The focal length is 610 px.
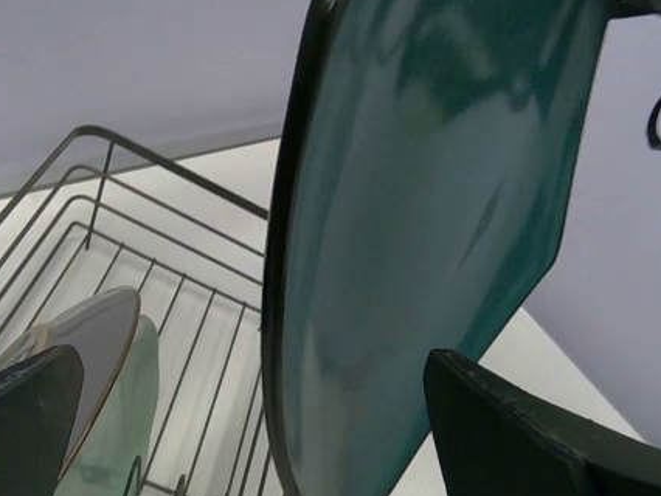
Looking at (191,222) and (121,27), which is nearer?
(121,27)

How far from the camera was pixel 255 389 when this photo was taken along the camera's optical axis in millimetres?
512

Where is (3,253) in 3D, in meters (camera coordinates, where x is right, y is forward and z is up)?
(-0.269, 0.477, -0.004)

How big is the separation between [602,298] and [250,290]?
478 millimetres

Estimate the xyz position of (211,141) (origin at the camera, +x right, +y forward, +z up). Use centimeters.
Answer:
(-14.0, 71.4, 12.4)

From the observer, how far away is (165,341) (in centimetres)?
49.9

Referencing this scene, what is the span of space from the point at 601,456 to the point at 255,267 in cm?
54.2

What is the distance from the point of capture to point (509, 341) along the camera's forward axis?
753mm

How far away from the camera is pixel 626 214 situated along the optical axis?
762mm

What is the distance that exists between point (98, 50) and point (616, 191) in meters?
0.603

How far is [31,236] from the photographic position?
1.642 feet

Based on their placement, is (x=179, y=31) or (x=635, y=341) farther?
(x=635, y=341)

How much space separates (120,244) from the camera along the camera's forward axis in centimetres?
53.8

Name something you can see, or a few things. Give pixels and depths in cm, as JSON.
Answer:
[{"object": "round mint-green plate", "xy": [118, 453], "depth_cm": 34.1}, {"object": "round grey plate", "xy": [87, 337], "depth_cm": 27.6}]

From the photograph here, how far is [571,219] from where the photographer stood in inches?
31.57

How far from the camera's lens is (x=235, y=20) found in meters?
0.590

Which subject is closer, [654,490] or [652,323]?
[654,490]

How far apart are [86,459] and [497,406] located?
0.265 metres
